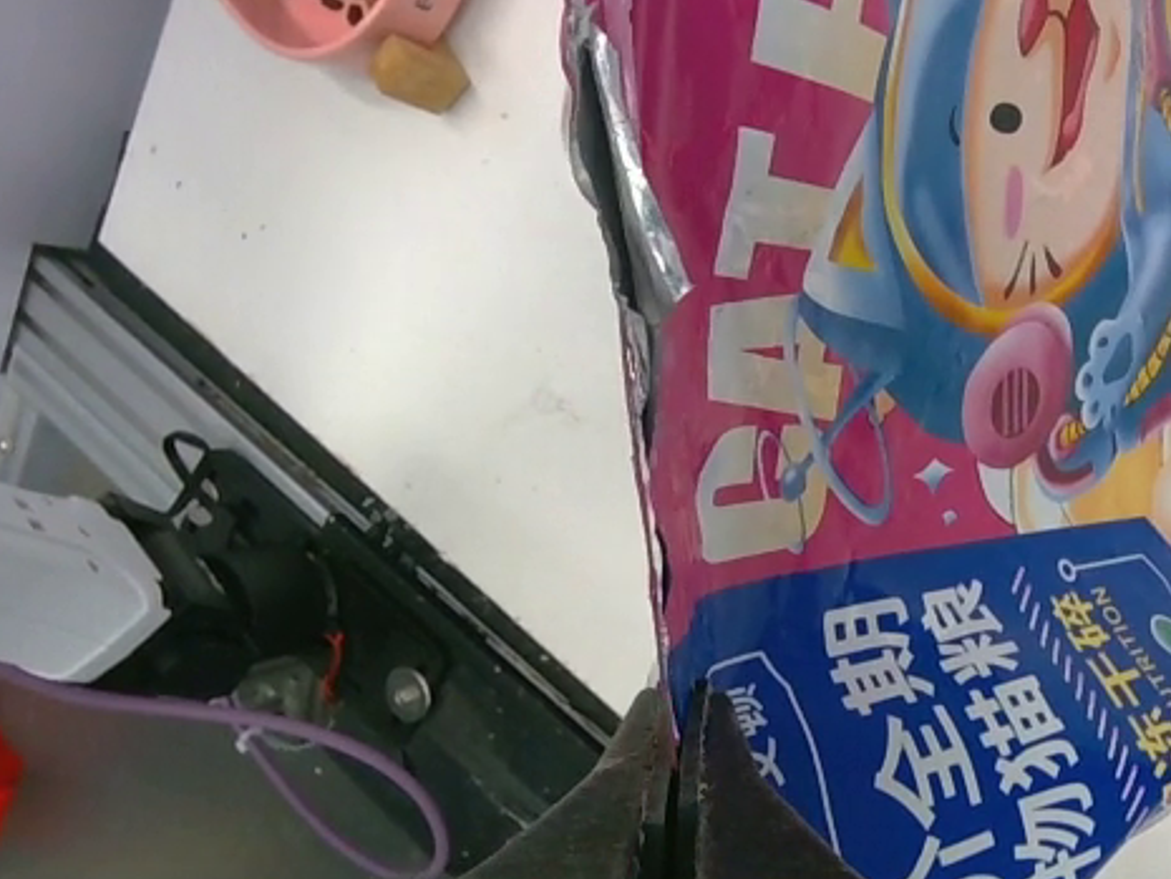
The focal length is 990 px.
Is there a tan chunk in this image? Yes or no?
Answer: Yes.
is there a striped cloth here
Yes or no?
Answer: No.
How far off is the salmon-pink bowl from whoever took this picture, in m? Roughly is fine. Not visible? Then just say none.
Answer: Around 0.47 metres.
